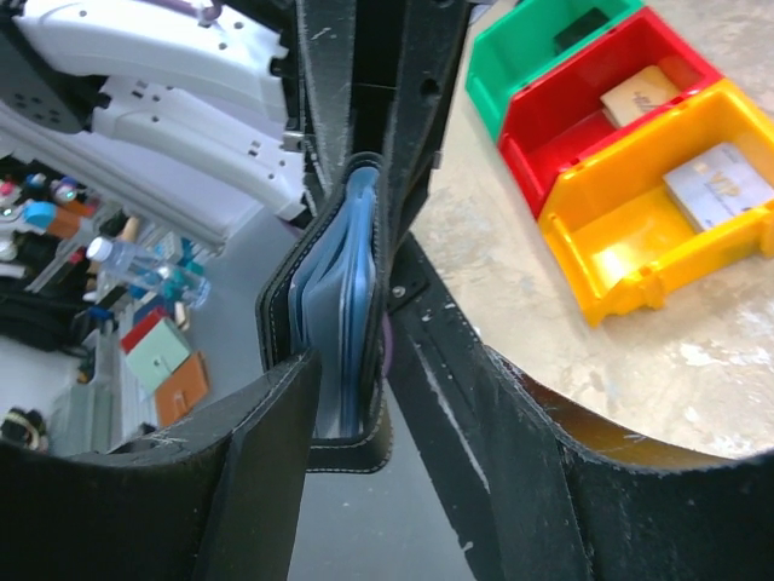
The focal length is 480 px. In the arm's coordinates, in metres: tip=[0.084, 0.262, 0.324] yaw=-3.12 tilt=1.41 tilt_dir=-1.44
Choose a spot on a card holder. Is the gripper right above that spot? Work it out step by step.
Card holder: at (329, 279)
Spot straight below the gripper: (392, 355)
Offset right in the picture ~ 0.001 m
Offset up in the picture ~ 0.012 m
Picture right, in the arm's axes = (cos(yaw), sin(yaw)) = (cos(-3.12), sin(-3.12)) = (-1.000, -0.022)
Picture up, in the arm's axes = (-sin(yaw), cos(yaw)) = (0.022, -1.000)
Move = offset right * picture right + offset up * picture up = 0.001 * (-1.000, -0.022) + 0.012 * (0.022, -1.000) = (-0.001, -0.012) m
Target = tip + move = (0.084, 0.262) + (-0.001, -0.012) = (0.083, 0.250) m
Length of the move = sqrt((-0.001)**2 + (-0.012)**2) = 0.012 m
Lined up (within 0.02 m)? 0.012 < 0.02, so yes
